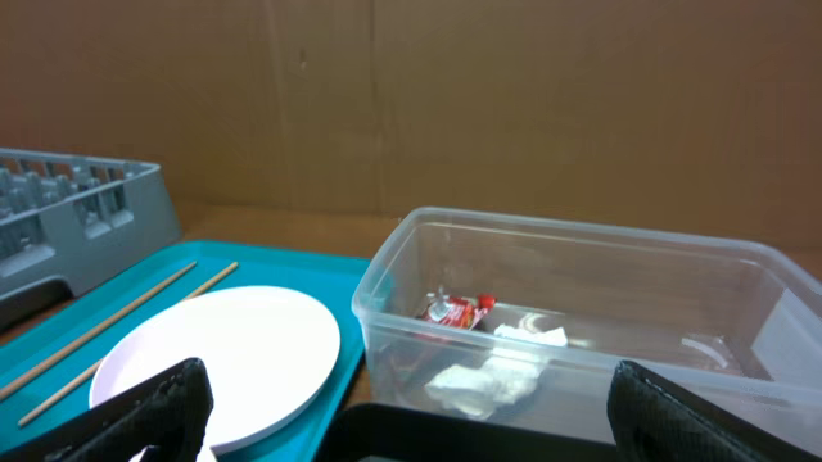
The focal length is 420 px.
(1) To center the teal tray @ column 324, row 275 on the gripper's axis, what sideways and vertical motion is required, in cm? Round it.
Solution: Move 10 cm to the left and 18 cm down.
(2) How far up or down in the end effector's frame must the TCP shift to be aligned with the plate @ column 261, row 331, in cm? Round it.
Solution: For the arm to point straight at the plate @ column 261, row 331, its up/down shift in the tool frame is 17 cm down.
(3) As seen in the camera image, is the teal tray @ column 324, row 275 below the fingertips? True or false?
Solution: False.
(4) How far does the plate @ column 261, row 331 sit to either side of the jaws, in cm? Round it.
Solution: About 13 cm to the left, I think.
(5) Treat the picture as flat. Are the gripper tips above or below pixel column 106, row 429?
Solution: In the picture, the gripper tips are above pixel column 106, row 429.
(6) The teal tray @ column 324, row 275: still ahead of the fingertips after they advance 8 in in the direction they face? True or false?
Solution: true
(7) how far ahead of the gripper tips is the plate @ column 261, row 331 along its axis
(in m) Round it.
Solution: Something like 0.23 m.
